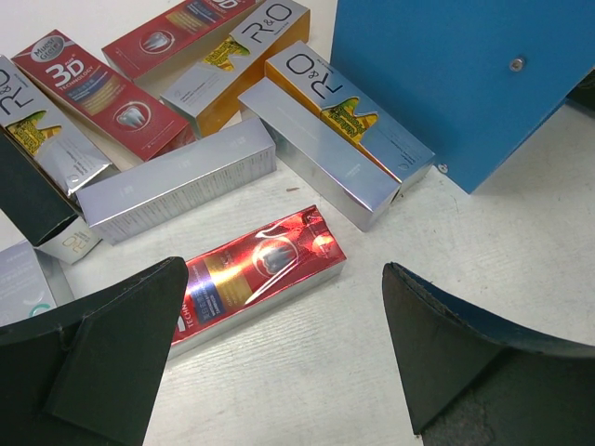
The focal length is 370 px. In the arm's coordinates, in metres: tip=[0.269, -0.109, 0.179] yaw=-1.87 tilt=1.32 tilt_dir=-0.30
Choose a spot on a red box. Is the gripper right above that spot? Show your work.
Red box: pixel (77, 79)
Spot straight below the gripper: (286, 333)
Error right in the picture ≈ -0.211 m
Error up in the picture ≈ 0.229 m
Picture right, in the arm's axes = (cos(yaw), sin(yaw)) = (cos(-1.87), sin(-1.87)) = (-0.295, -0.956)
Picture up, in the arm's axes = (-sin(yaw), cos(yaw)) = (0.956, -0.295)
Move = error right · picture right + error up · picture up = -0.211 · (-0.295, -0.956) + 0.229 · (0.956, -0.295) = (0.281, 0.134) m
New position = tip + move = (0.269, -0.109) + (0.281, 0.134) = (0.550, 0.025) m
Distance to move = √(0.281² + 0.134²) = 0.311 m
Lined up (within 0.02 m)? 0.311 ≥ 0.02, so no
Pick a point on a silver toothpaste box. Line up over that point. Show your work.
Silver toothpaste box: pixel (153, 192)
Spot straight below the gripper: (286, 333)
Error right in the picture ≈ -0.112 m
Error up in the picture ≈ 0.102 m
Picture right, in the arm's axes = (cos(yaw), sin(yaw)) = (cos(-1.87), sin(-1.87)) = (-0.295, -0.956)
Picture up, in the arm's axes = (-sin(yaw), cos(yaw)) = (0.956, -0.295)
Move = error right · picture right + error up · picture up = -0.112 · (-0.295, -0.956) + 0.102 · (0.956, -0.295) = (0.131, 0.077) m
New position = tip + move = (0.269, -0.109) + (0.131, 0.077) = (0.400, -0.032) m
Distance to move = √(0.131² + 0.077²) = 0.152 m
Lined up before the move (within 0.02 m)? 0.152 ≥ 0.02, so no
